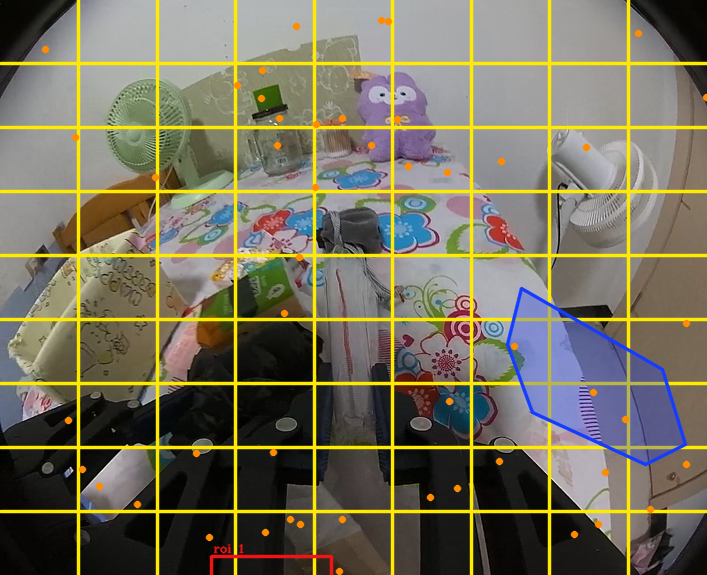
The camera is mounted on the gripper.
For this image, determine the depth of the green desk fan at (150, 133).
approximately 33.2 cm
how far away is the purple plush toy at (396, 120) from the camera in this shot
approximately 40.3 cm
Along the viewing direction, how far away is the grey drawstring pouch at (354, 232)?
approximately 22.9 cm
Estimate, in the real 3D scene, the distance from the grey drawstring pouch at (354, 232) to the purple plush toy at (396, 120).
approximately 32.8 cm
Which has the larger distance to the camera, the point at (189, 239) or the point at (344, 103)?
the point at (344, 103)
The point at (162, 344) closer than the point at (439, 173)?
yes
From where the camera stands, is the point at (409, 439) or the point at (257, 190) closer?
the point at (409, 439)
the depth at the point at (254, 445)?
approximately 6.9 cm
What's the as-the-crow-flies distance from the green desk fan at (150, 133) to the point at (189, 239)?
approximately 25.6 cm
